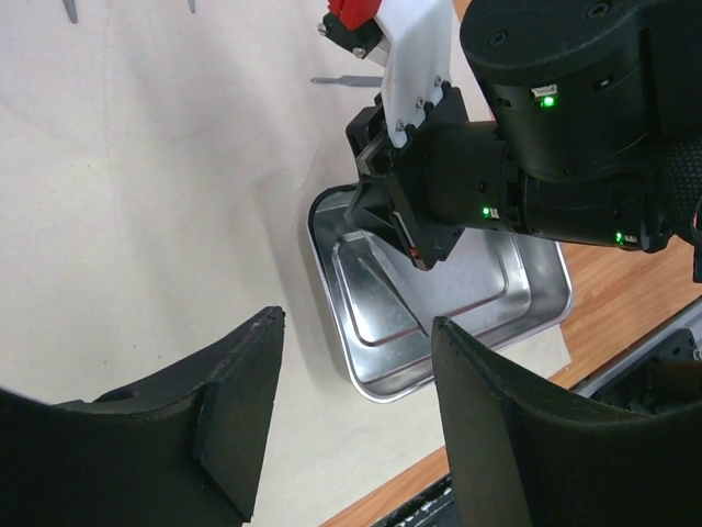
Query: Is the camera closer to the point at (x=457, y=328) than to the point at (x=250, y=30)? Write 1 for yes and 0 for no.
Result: 1
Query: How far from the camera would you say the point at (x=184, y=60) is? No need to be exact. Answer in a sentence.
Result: The point at (x=184, y=60) has a depth from the camera of 32 centimetres.
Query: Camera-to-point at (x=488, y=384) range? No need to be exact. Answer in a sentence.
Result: From the viewpoint of this photo, the point at (x=488, y=384) is 9 centimetres away.
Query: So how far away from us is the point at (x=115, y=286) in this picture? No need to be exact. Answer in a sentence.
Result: Measured from the camera, the point at (x=115, y=286) is 28 centimetres away.
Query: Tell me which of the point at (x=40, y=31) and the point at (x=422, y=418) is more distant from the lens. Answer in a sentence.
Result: Of the point at (x=40, y=31) and the point at (x=422, y=418), the camera is farther from the point at (x=422, y=418).
